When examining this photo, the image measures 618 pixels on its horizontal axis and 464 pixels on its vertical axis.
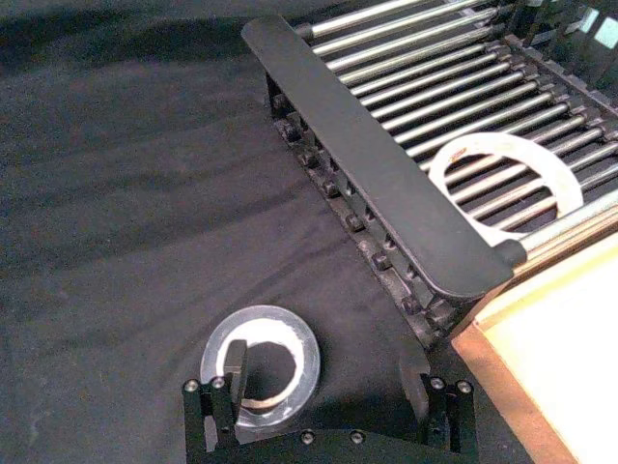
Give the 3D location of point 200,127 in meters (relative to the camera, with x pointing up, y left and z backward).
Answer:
(0.092, 0.092, -0.314)

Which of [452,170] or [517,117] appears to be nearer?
[452,170]

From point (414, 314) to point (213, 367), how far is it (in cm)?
11.3

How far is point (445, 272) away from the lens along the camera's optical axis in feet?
0.46

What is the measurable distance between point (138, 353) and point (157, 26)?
1.170ft

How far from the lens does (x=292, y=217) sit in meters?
0.26

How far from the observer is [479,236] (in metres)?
0.15

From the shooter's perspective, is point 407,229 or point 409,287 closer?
point 407,229

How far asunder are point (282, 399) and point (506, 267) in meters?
0.11

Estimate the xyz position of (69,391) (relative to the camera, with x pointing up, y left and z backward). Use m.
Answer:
(-0.084, 0.132, -0.205)

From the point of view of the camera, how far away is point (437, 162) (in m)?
0.25

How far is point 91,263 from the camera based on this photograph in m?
0.25

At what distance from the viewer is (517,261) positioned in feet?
0.49

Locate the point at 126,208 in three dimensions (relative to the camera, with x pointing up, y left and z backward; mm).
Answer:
(21, 132, -272)

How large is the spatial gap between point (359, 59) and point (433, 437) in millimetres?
262

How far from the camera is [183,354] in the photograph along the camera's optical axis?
213 mm

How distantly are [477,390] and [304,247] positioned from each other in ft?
0.42

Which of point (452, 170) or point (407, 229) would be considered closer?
point (407, 229)

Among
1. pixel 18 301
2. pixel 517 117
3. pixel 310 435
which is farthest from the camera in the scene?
pixel 517 117

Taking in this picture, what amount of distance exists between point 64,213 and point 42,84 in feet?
0.56

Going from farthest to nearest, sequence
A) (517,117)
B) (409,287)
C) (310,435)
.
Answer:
1. (517,117)
2. (409,287)
3. (310,435)

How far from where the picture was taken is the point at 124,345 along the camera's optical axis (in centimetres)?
21.8

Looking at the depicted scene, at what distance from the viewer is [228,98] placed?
0.33 metres
